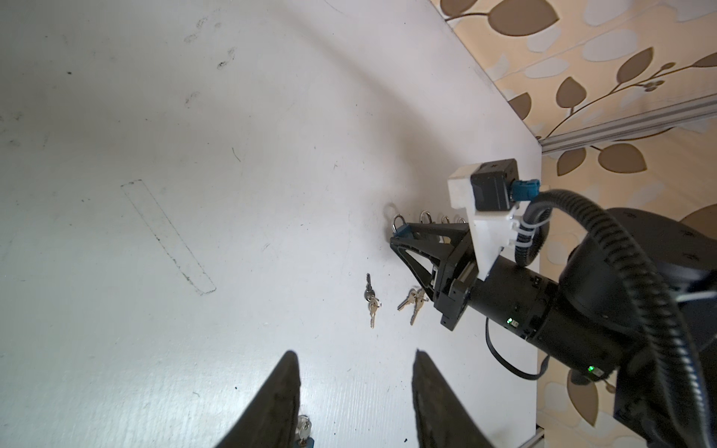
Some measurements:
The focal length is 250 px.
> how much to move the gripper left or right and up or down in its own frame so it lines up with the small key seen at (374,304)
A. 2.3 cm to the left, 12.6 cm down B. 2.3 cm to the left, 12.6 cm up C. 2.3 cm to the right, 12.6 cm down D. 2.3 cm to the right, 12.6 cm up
C.
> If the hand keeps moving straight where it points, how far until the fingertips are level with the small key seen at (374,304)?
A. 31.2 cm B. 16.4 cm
B.
